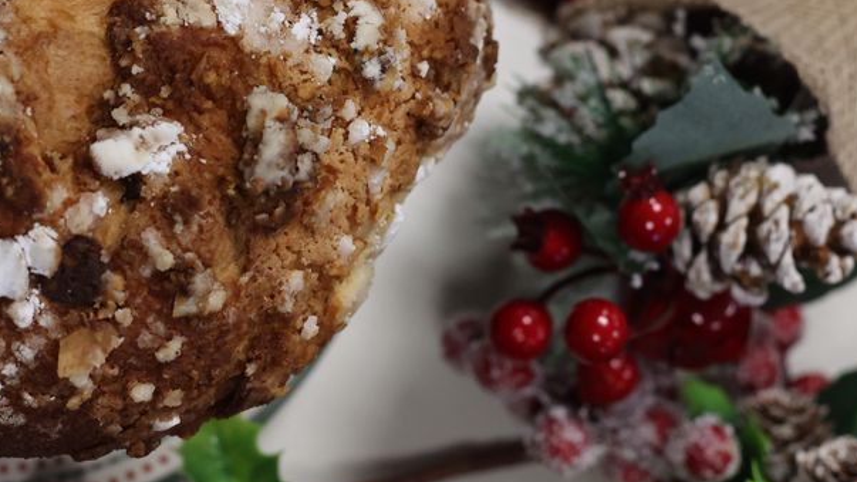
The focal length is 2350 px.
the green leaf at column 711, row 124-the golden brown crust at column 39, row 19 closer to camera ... The golden brown crust.
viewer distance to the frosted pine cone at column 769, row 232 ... 0.52 m.
